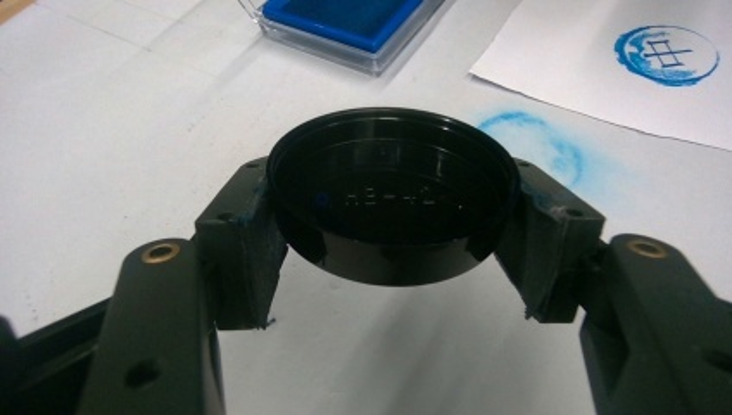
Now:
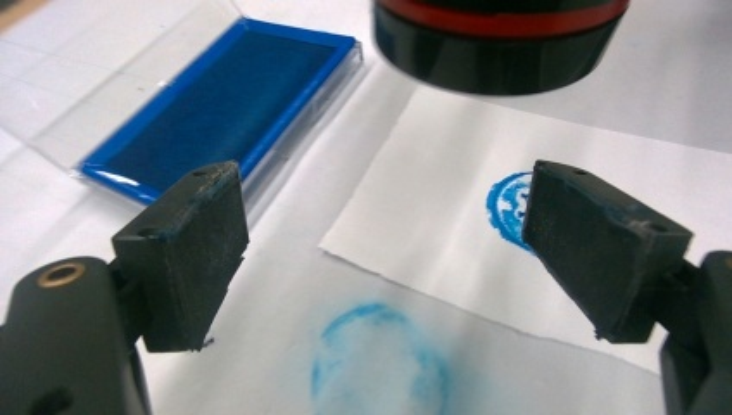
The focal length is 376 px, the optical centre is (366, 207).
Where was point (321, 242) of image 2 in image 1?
[471, 69]
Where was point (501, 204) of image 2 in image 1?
[628, 48]
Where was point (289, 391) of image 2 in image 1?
hidden
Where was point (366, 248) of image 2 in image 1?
[508, 76]
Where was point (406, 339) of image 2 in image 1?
[546, 135]
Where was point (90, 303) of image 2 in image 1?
on the gripper
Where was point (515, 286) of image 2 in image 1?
[640, 103]
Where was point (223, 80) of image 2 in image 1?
out of view
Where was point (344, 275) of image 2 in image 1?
[490, 94]
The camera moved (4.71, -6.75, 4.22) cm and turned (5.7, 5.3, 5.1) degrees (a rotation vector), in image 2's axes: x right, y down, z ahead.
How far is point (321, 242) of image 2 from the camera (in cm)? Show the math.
In image 1: (471, 69)
Lens distortion: small
Corrected for the turn = (471, 69) rotated by (-5.7, -5.3, -5.1) degrees = (421, 106)
Parallax in y = 106 - 242 = -136 px
Pixels from centre = 106 - 207 = -101 px
Depth = (focal length * move down - pixels from centre * move ahead) / parallax = (376 * (-6.75) - (-101) * 4.22) / (-136) = (-2538 - (-426.22)) / (-136) = -2111.78 / (-136) = 15.5 cm
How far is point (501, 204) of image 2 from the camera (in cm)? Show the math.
In image 1: (628, 48)
Lens distortion: small
Corrected for the turn = (628, 48) rotated by (-5.7, -5.3, -5.1) degrees = (559, 79)
Parallax in y = 79 - 204 = -125 px
Pixels from centre = 79 - 207 = -128 px
Depth = (focal length * move down - pixels from centre * move ahead) / parallax = (376 * (-6.75) - (-128) * 4.22) / (-125) = (-2538 - (-540.16)) / (-125) = -1997.84 / (-125) = 16.0 cm
